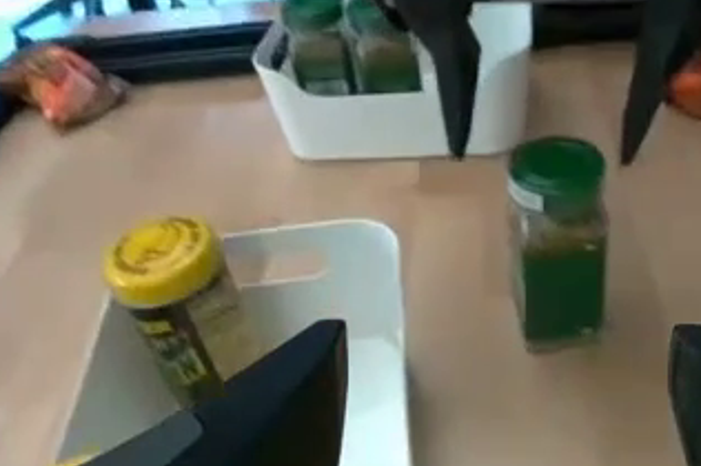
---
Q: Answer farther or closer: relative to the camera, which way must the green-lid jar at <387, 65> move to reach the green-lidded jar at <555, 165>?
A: Closer
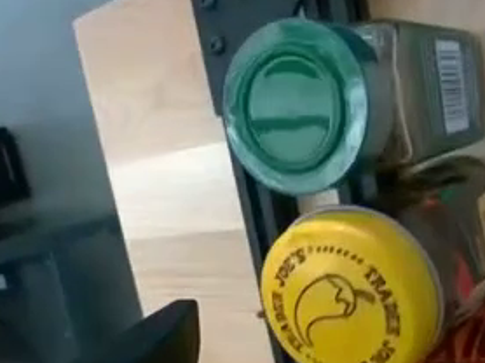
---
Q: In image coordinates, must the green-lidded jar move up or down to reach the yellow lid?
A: Down
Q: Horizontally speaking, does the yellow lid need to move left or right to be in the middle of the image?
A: Left
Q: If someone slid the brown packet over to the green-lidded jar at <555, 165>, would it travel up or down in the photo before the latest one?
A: Down
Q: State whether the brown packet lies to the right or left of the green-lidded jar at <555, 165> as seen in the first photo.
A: Left
